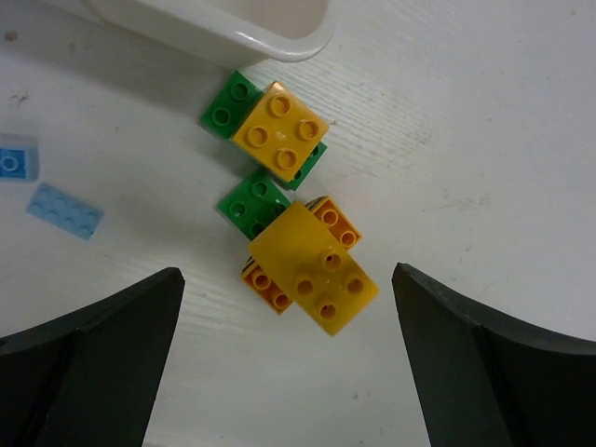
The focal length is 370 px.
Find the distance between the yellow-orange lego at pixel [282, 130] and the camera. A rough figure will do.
159 mm
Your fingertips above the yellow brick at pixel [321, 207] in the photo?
no
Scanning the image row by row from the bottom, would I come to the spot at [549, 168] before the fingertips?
no
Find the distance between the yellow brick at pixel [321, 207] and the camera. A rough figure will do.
193 mm
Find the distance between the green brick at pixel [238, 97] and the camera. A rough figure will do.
186 mm
